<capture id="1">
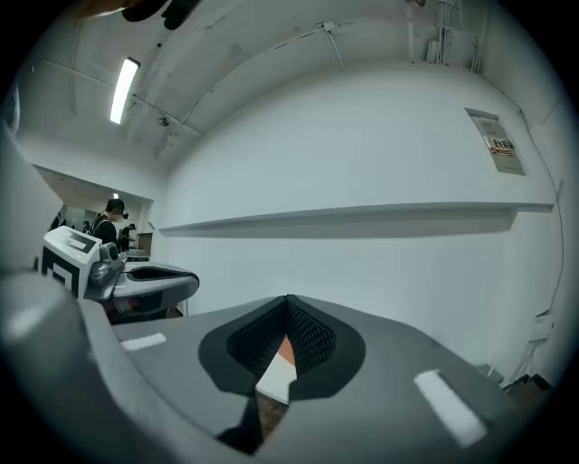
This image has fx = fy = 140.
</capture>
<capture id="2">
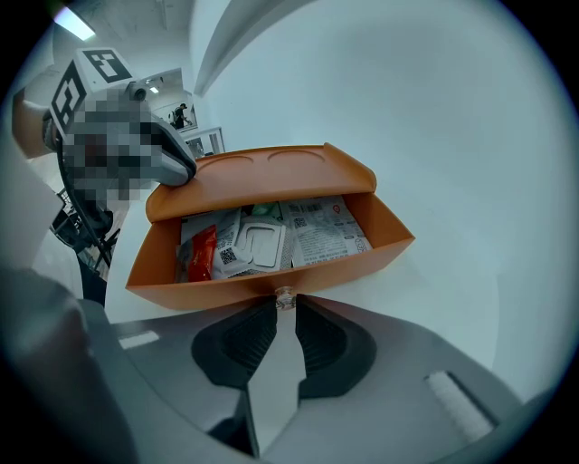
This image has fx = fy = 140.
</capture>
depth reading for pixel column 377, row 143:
297 mm
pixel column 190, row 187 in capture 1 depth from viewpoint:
1679 mm
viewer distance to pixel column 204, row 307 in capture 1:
1421 mm
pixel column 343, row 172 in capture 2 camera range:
158 mm
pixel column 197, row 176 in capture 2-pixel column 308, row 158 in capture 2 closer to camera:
Pixel column 197, row 176 in capture 2
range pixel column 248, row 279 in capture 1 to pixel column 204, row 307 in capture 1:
928 mm
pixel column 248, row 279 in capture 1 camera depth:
1142 mm
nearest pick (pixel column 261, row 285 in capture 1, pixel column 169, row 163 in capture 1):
Pixel column 261, row 285 in capture 1
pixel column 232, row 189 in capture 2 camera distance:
137 mm
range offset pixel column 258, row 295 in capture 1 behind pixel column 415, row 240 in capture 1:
445 mm
